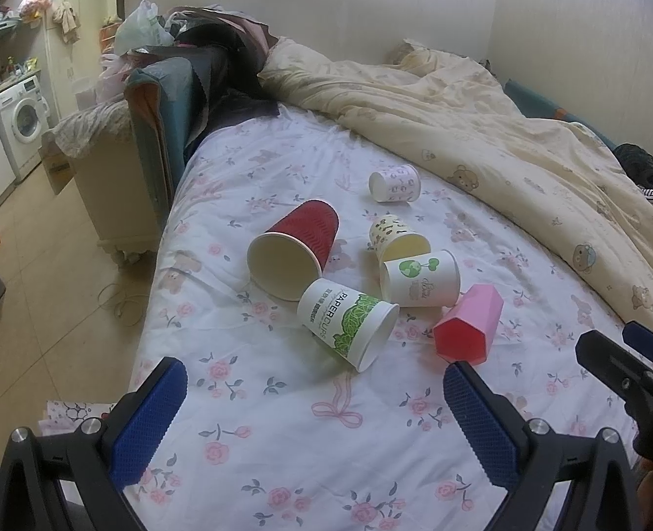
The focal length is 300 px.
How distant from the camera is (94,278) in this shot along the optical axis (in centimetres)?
86.5

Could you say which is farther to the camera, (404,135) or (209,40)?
(209,40)

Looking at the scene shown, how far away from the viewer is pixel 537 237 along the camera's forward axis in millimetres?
465

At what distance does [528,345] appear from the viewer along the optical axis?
0.323 m

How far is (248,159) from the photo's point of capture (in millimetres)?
527

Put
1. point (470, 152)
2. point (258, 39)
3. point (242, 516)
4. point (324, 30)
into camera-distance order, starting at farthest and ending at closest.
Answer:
point (324, 30)
point (258, 39)
point (470, 152)
point (242, 516)

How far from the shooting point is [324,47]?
125.2cm

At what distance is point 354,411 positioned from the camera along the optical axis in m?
0.251

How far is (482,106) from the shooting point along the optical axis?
37.66 inches

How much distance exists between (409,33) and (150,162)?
1493 millimetres

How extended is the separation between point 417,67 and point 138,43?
1.110 meters

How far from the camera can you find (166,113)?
1.308ft

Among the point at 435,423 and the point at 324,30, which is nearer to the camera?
the point at 435,423

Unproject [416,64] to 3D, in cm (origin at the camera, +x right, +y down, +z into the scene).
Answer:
(39.9, -87.5, 105.9)

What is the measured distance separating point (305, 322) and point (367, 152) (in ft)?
1.568

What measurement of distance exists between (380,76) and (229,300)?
3.838ft

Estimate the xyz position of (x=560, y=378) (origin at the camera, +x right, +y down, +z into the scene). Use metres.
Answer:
(0.305, 0.142, 0.284)

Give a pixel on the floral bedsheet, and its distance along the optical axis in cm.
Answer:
[293, 451], 21.4 cm
